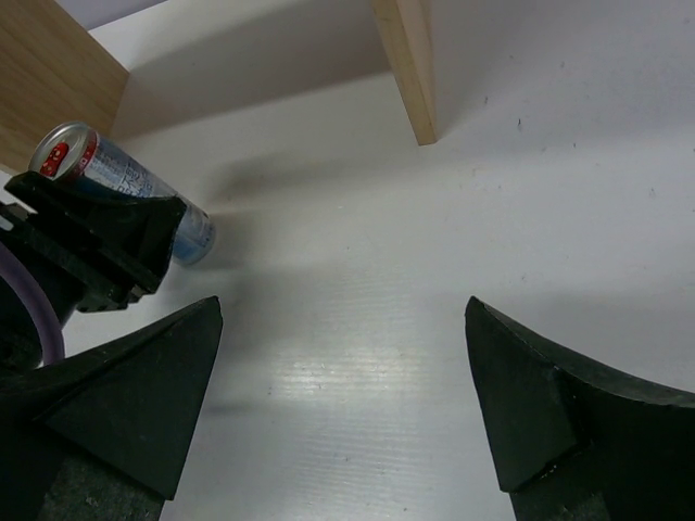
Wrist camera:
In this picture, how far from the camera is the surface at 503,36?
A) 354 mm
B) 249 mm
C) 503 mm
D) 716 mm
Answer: A
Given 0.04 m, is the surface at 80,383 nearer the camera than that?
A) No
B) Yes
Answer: A
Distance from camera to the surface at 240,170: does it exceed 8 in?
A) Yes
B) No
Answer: A
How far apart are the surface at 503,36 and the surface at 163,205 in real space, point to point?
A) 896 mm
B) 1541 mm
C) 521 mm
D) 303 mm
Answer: D
